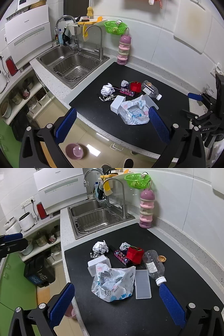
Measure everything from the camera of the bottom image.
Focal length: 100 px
The crumpled plastic bag at pixel column 113, row 284 less wide than 26cm?
Answer:
yes
How far from the camera would you say the red pouch at pixel column 135, row 254 is?
Answer:
35.2cm
How far off is the crumpled plastic bag at pixel column 113, row 284 from whoever took this picture?
Answer:
29.7cm
